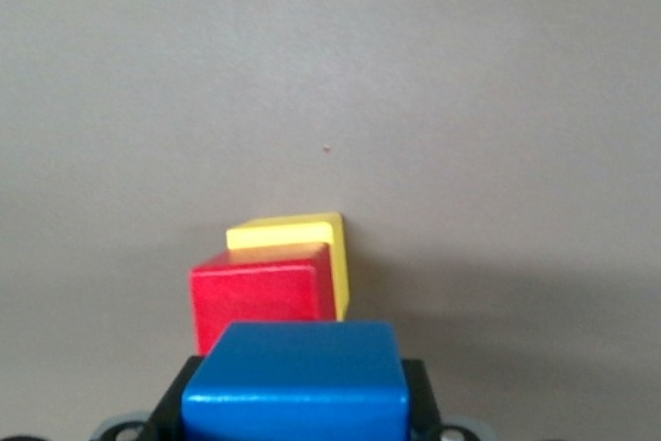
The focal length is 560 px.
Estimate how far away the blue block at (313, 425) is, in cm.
12.8
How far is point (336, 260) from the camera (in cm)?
26.2
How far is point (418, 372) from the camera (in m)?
0.145
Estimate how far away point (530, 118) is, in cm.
29.1
